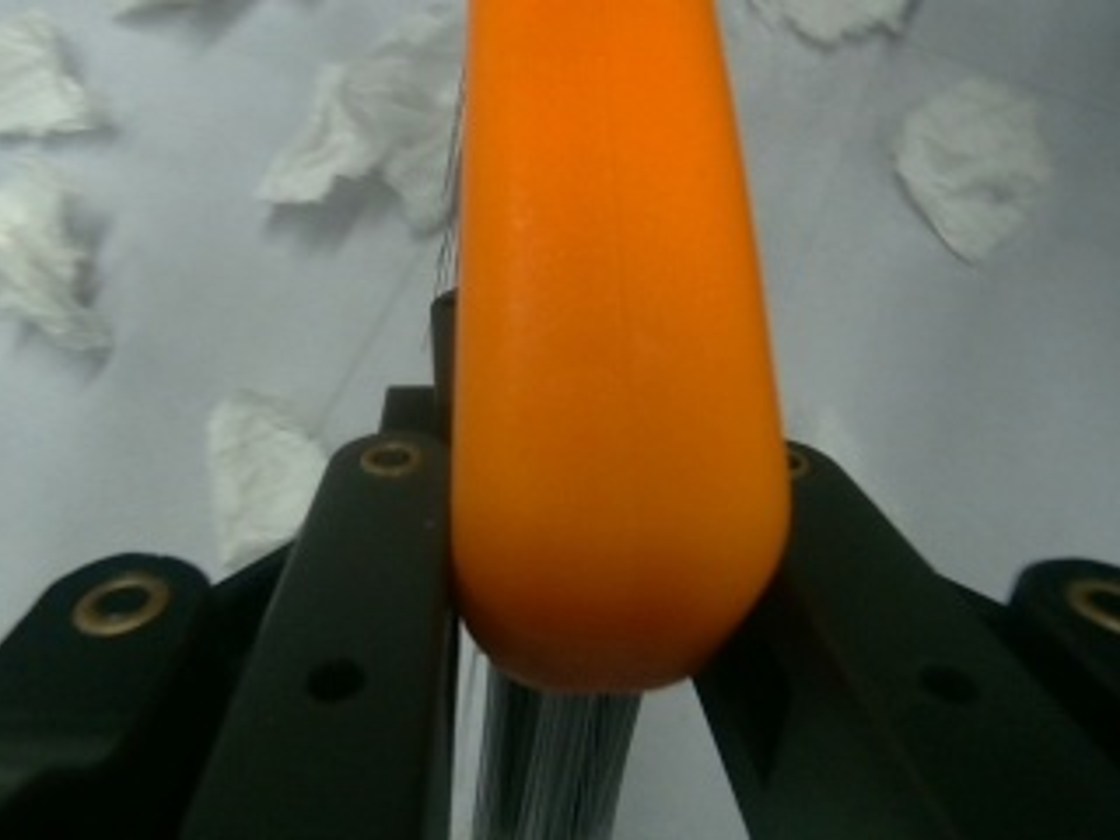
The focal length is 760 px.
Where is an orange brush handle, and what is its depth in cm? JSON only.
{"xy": [621, 474], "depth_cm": 6.3}
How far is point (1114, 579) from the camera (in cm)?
6.5
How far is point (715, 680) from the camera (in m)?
0.079
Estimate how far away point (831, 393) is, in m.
0.186
